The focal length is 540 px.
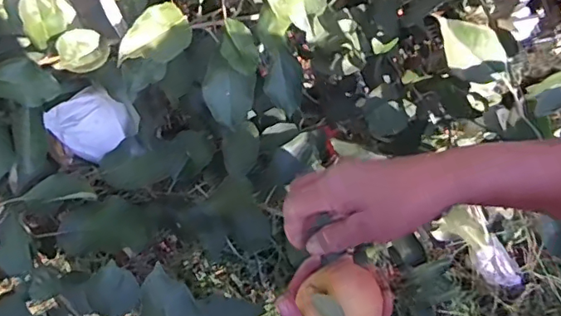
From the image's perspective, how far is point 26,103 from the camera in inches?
20.96

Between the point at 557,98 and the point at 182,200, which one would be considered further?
the point at 182,200

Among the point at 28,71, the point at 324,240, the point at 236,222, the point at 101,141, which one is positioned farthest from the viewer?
the point at 236,222

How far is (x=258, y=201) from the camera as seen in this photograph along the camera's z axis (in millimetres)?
718

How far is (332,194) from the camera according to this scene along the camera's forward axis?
398 millimetres

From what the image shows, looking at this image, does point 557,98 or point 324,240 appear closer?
point 324,240

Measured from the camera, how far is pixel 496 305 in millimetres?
1179

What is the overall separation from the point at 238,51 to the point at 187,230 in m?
0.27

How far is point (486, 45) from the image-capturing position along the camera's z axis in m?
0.49

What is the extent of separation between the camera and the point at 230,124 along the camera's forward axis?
58.2 cm

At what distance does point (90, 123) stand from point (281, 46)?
0.794 feet

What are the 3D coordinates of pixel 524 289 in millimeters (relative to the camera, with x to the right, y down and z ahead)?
(564, 304, 1233)

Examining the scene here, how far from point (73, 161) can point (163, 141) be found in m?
0.11

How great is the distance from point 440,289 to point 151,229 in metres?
0.54

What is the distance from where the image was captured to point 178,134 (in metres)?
0.67

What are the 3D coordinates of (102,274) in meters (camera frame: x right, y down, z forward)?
(-0.158, 0.104, 0.475)

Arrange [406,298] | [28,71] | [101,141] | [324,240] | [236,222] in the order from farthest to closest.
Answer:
[406,298], [236,222], [101,141], [28,71], [324,240]

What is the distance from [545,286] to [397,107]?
76.5 centimetres

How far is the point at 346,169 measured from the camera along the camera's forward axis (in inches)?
15.40

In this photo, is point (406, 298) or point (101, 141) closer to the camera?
point (101, 141)

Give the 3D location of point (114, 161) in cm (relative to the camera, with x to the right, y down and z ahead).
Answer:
(-19.6, 0.4, 63.5)

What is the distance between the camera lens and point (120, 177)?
0.63 meters

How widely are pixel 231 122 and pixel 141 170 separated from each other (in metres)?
0.14
